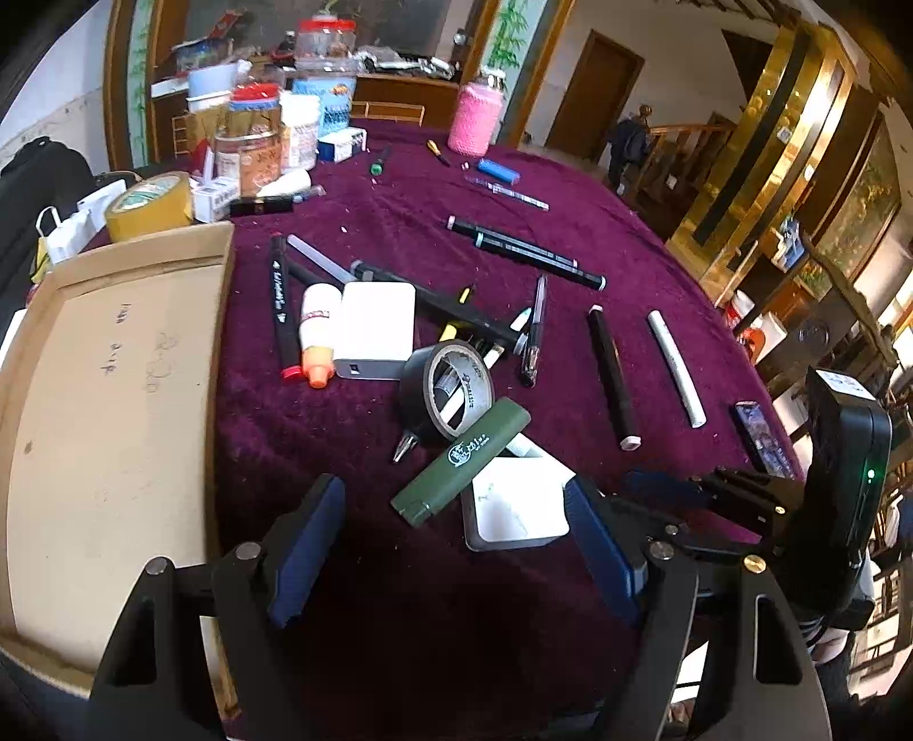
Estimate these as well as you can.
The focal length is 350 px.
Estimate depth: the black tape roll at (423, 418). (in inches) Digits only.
6.7

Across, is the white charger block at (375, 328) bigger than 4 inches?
Nope

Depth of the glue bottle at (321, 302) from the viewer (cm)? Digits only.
20.5

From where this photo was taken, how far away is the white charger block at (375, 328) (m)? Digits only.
0.199

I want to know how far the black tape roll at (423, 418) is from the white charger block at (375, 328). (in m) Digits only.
0.064

